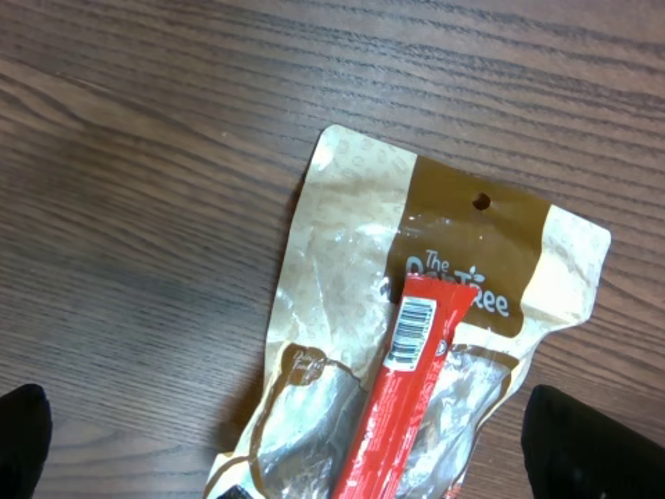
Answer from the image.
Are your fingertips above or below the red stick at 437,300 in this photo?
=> Below
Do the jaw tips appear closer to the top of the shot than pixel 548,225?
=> No
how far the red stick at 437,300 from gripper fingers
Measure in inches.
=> Roughly 4.6 inches
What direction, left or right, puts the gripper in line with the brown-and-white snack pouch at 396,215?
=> Right
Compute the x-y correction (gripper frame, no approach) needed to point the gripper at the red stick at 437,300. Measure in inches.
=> 2.6 inches to the right / 1.2 inches down
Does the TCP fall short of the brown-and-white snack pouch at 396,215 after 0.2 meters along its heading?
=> No
